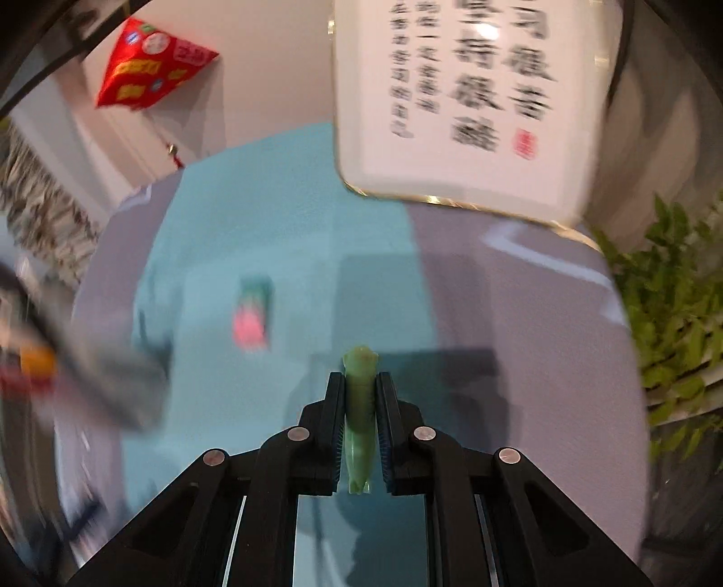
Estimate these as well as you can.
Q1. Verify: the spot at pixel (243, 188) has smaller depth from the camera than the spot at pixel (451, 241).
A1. no

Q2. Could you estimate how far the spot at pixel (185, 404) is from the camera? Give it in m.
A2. 0.160

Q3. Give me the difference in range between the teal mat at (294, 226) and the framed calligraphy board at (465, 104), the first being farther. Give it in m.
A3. 0.068

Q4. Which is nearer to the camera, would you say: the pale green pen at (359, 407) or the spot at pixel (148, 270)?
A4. pale green pen at (359, 407)

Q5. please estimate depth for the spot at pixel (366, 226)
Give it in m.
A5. 0.195

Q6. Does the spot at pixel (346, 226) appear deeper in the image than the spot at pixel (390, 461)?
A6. yes

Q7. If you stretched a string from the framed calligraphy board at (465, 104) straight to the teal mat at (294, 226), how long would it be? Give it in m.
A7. 0.155

